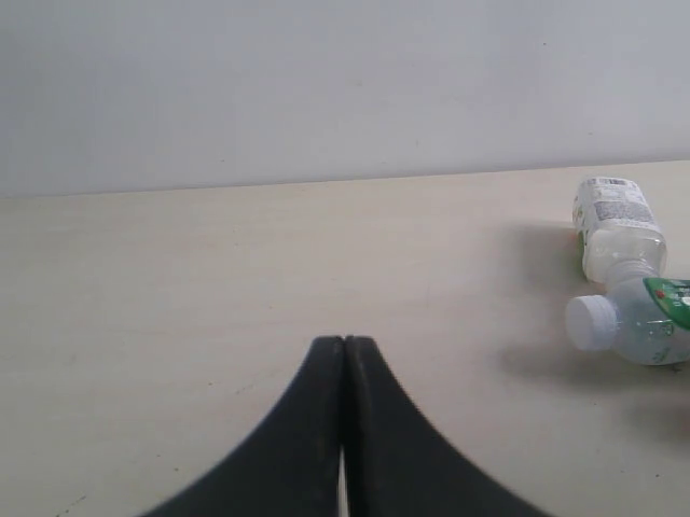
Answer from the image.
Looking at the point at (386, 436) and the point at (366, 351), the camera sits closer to the point at (386, 436).
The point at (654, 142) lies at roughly 76.7 cm from the camera.
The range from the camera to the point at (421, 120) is 69.1 cm.
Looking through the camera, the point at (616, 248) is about 46.7 cm away.
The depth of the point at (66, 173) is 65.5 cm.
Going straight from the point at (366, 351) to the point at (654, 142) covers 80.8 cm.
